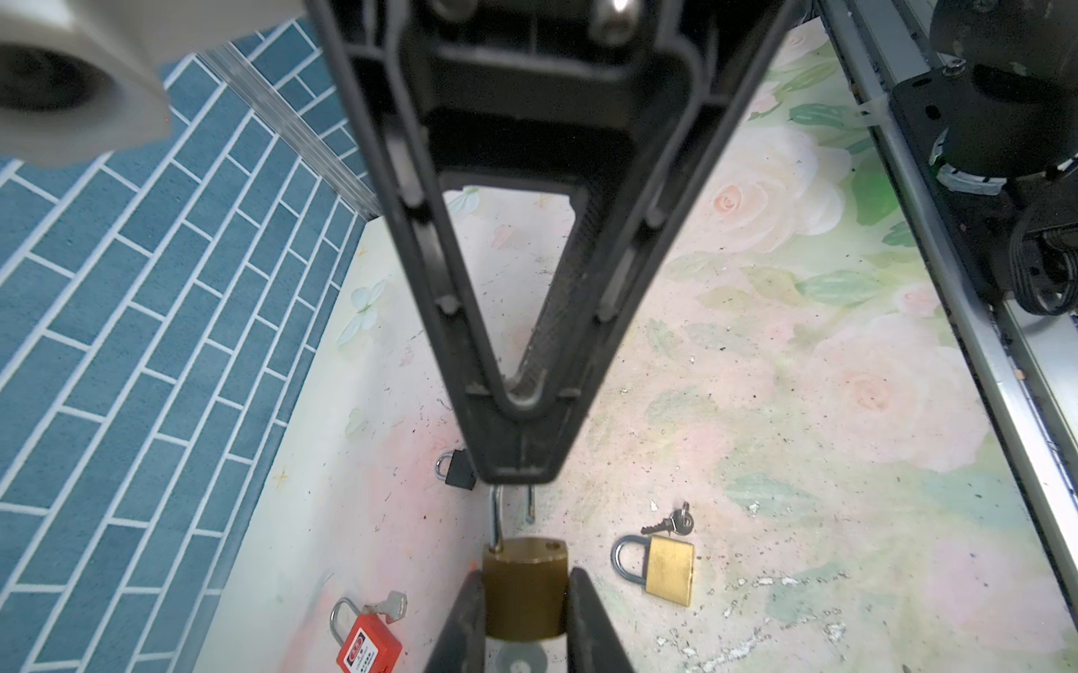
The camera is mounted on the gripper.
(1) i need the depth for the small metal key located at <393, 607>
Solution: 34.3 cm from the camera.
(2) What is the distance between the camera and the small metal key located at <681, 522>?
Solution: The camera is 26.2 cm from the small metal key located at <681, 522>.
